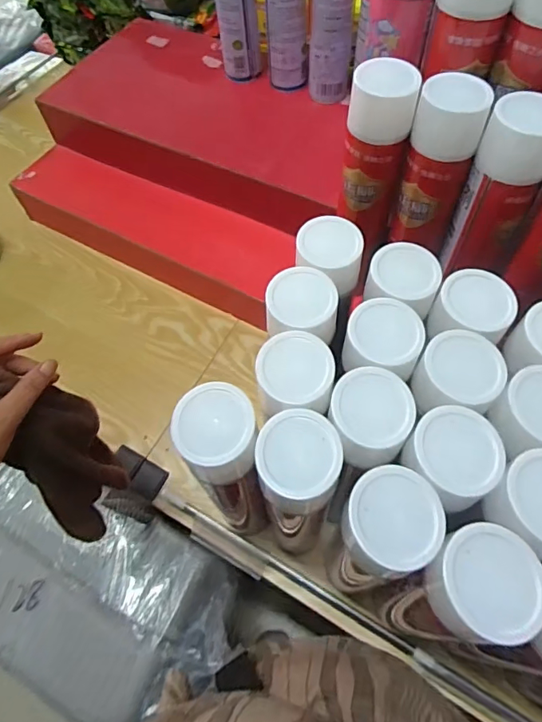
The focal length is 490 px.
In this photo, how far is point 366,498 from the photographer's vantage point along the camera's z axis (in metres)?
0.359

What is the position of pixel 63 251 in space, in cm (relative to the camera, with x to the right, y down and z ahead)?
(-40.0, -21.9, 92.4)

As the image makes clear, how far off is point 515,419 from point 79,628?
0.736 m

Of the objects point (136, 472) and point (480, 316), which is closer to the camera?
point (480, 316)

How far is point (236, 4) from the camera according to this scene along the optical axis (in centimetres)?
66.5

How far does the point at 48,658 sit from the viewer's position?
829 mm

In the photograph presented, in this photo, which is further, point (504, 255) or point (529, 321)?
point (504, 255)

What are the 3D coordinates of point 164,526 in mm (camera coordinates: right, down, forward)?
(-176, 257, 889)

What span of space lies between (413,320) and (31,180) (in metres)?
0.805

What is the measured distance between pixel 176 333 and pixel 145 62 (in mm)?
532

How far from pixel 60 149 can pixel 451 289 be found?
0.802 metres

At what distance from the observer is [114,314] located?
0.858m

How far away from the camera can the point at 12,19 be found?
1.709 meters

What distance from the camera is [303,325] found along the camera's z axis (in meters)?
0.415

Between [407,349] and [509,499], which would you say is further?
[407,349]

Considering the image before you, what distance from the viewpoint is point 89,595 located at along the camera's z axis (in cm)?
84.9

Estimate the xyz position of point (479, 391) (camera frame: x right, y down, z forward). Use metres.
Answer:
(0.160, 0.018, 0.385)

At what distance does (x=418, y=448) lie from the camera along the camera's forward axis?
0.373 metres

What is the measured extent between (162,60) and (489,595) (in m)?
0.958

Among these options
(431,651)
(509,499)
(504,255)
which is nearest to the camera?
(509,499)

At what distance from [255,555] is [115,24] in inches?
44.81

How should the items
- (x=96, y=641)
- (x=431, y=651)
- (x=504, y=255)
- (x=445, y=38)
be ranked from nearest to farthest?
1. (x=445, y=38)
2. (x=504, y=255)
3. (x=431, y=651)
4. (x=96, y=641)

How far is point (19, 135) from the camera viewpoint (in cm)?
110.5
